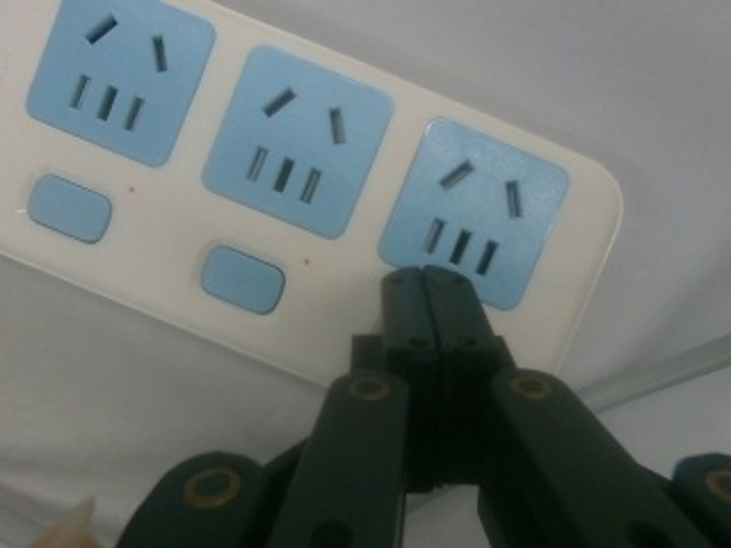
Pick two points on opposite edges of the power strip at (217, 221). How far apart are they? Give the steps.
True size ≈ 6.8 cm
Edges: (175, 324), (293, 37)
Size in pixels = sqrt((293 - 175)^2 + (324 - 37)^2) = 310 px
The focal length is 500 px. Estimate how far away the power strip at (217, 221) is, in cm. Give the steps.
Depth = focal length * true size / size in pixels = 500 * 6.8 / 310 = 11.0 cm
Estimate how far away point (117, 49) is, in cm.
10.7
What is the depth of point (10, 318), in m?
0.139
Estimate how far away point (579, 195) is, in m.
0.109
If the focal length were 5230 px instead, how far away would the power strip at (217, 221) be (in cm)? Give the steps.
Depth = focal length * true size / size in pixels = 5230 * 6.8 / 310 = 114.7 cm
